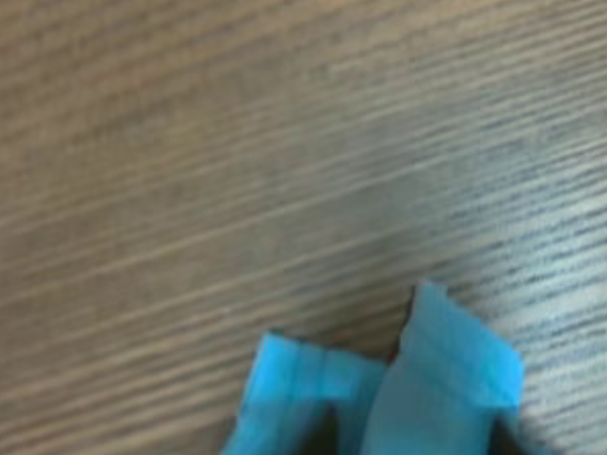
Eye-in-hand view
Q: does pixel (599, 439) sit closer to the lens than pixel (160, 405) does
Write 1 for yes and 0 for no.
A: 1
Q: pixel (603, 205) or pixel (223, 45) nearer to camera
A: pixel (603, 205)
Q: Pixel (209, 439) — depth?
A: 6.5 inches
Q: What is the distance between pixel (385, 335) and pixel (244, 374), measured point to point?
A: 1.4 inches
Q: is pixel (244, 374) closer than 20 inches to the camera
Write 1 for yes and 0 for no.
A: 1
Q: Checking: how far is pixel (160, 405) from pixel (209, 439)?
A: 0.6 inches
